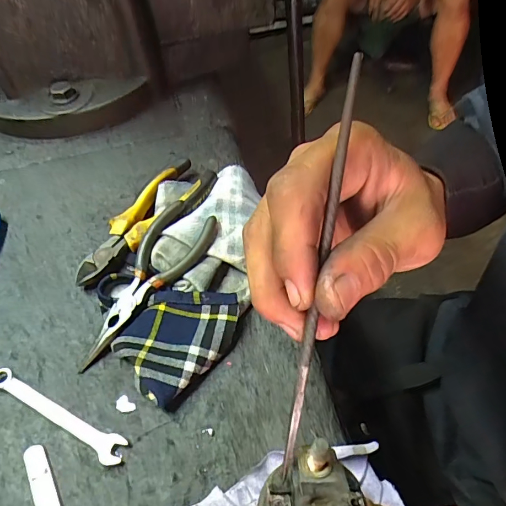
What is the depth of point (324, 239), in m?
0.16
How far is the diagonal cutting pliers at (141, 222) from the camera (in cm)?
36.6
